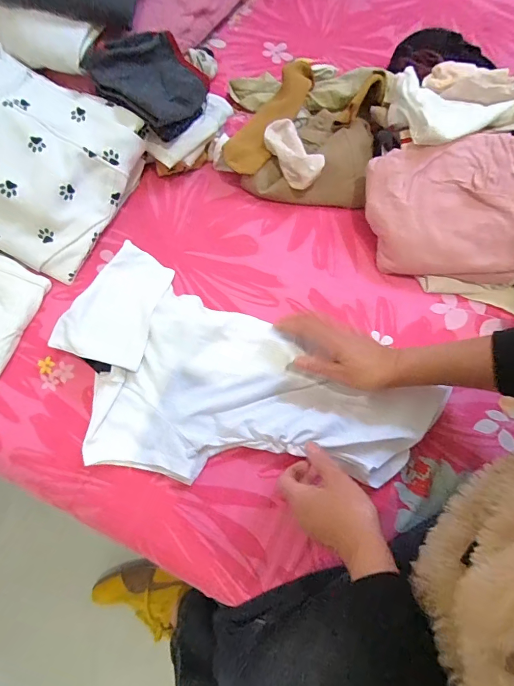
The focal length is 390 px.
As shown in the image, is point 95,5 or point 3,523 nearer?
point 95,5

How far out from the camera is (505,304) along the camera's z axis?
0.55m

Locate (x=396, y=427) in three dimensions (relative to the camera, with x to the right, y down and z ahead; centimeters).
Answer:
(16.6, 10.0, 46.2)

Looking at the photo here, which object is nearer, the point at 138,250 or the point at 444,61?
the point at 138,250

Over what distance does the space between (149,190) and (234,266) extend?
20.0cm

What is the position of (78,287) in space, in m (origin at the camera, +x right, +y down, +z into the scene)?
(-0.260, -0.081, 0.563)

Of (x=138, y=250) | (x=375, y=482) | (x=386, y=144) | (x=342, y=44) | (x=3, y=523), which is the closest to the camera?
(x=375, y=482)

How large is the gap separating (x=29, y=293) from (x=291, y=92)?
0.52 m

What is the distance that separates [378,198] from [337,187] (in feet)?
0.27

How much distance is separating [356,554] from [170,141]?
1.936 feet

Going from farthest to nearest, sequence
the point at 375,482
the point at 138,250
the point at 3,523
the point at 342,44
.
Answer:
the point at 3,523, the point at 342,44, the point at 138,250, the point at 375,482

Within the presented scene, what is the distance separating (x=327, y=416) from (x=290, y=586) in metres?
0.20

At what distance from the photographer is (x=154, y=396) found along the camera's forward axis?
49.7 cm

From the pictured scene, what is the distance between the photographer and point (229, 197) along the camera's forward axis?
2.046ft

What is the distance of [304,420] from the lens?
18.82 inches

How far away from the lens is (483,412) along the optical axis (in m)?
0.50

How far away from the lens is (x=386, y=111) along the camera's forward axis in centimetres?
59.7

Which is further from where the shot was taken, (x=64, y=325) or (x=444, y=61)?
(x=444, y=61)

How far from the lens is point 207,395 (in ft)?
1.65

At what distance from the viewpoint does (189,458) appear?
1.559 ft

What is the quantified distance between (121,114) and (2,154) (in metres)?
0.17

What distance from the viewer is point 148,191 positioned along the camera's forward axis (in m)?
0.63

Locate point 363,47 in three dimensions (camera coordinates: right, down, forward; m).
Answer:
(0.211, -0.583, 0.766)
